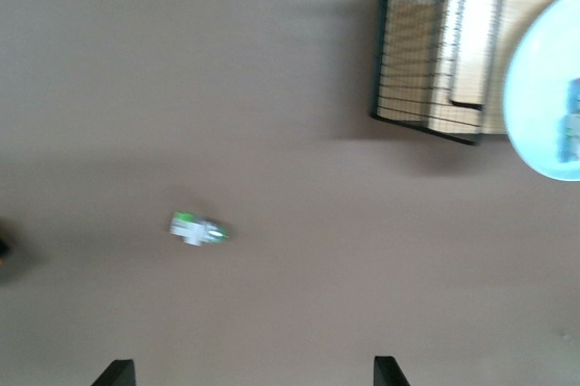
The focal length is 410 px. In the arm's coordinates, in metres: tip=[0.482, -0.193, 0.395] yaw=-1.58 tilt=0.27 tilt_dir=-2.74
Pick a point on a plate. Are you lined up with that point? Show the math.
Plate: at (564, 48)
Going straight down, the gripper lands at: (240, 163)
Gap right in the image ≈ 0.309 m
Gap up in the image ≈ 0.132 m
Image right, in the arm's axes = (cos(yaw), sin(yaw)) = (cos(-1.58), sin(-1.58)) = (-0.009, -1.000)
Image up, in the arm's axes = (-sin(yaw), cos(yaw)) = (1.000, -0.009)
Move = gap right * image right + gap up * image up = 0.309 * (-0.009, -1.000) + 0.132 * (1.000, -0.009) = (0.129, -0.310) m
New position = tip + move = (0.482, -0.193) + (0.129, -0.310) = (0.611, -0.503) m
Length of the move = sqrt(0.129^2 + (-0.310)^2) = 0.336 m
Lined up (within 0.02 m)? 0.336 >= 0.02, so no
